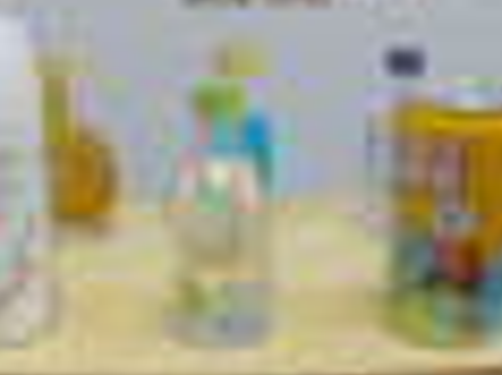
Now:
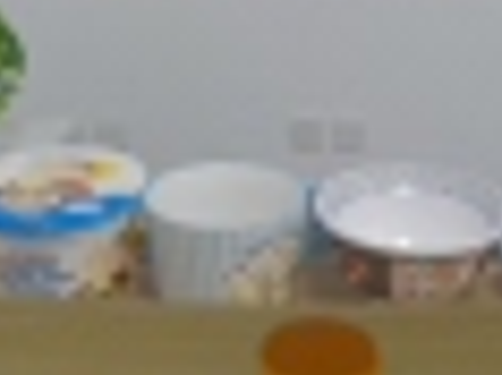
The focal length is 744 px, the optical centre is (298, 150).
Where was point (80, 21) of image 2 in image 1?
out of view
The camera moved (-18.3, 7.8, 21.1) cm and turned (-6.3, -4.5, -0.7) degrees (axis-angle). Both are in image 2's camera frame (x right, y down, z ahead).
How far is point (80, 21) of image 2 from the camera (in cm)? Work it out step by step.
In image 1: out of view, so can't triangulate
Estimated depth ~ 187.8 cm
